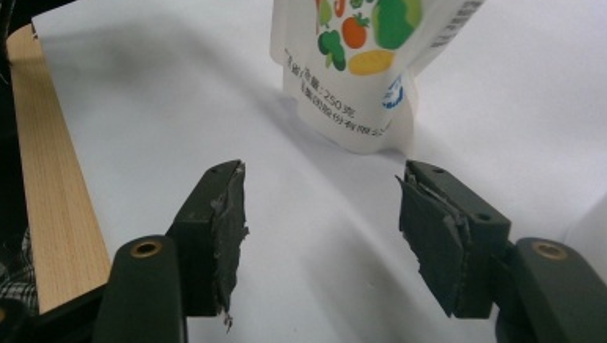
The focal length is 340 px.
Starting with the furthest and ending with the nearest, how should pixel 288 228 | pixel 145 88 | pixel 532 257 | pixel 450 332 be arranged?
pixel 145 88 > pixel 288 228 > pixel 450 332 > pixel 532 257

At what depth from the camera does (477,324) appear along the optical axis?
0.368ft

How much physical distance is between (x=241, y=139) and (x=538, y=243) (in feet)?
0.452

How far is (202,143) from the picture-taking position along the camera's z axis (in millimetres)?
178

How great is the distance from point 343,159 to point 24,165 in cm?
20.8

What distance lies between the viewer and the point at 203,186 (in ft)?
0.276

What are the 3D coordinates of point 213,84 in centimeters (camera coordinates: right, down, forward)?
(-5.6, -5.4, 20.9)

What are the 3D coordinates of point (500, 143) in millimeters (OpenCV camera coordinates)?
(89, -13, 156)

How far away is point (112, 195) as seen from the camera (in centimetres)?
16.5

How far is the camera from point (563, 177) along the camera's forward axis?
143mm

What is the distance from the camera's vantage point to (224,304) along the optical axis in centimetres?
7.6

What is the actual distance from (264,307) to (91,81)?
0.670 feet

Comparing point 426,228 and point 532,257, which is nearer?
point 532,257

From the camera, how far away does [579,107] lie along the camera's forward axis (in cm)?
16.4

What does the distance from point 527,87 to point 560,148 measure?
0.136 ft

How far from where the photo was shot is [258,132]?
0.178m

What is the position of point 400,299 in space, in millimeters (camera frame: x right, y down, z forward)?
(33, 44, 120)

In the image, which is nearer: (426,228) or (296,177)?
(426,228)

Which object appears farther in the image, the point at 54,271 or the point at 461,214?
the point at 54,271

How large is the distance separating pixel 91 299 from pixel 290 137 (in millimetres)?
123

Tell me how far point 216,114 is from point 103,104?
8.2 cm

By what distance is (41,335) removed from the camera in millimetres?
55

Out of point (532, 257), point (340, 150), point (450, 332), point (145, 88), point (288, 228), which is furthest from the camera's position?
point (145, 88)
